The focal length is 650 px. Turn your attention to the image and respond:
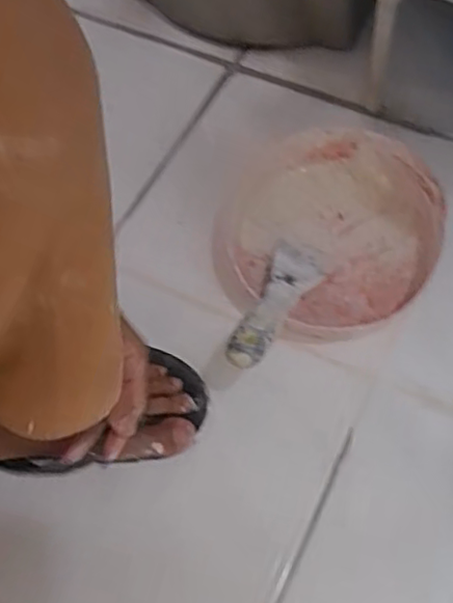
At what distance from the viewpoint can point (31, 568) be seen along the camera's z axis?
0.56 metres

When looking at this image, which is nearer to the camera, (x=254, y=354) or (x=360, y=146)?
(x=254, y=354)

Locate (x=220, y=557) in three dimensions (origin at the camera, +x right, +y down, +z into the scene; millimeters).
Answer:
(-2, 214, 547)

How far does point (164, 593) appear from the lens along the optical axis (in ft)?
1.77

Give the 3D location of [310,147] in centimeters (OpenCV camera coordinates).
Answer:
(8.9, -15.7, 65.9)

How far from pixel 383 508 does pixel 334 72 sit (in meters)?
0.48

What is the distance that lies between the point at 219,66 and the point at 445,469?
0.53 meters

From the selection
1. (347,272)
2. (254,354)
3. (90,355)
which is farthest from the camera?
(347,272)

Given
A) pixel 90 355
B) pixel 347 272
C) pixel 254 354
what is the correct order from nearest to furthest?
pixel 90 355 → pixel 254 354 → pixel 347 272

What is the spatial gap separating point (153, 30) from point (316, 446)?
56.4cm

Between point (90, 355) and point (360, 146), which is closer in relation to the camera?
point (90, 355)

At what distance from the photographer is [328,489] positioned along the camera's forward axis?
1.803ft

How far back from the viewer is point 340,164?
660mm

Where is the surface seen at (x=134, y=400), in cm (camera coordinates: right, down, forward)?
(-6.9, 7.8, 52.4)

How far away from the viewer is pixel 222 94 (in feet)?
2.48

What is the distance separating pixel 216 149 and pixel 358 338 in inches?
10.63

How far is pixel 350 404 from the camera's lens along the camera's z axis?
0.56m

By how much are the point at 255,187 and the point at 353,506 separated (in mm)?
332

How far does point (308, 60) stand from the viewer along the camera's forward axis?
753 mm

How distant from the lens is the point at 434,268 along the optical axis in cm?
60.2

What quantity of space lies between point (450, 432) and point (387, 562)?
0.12 meters

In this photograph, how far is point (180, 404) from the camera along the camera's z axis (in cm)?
57.3
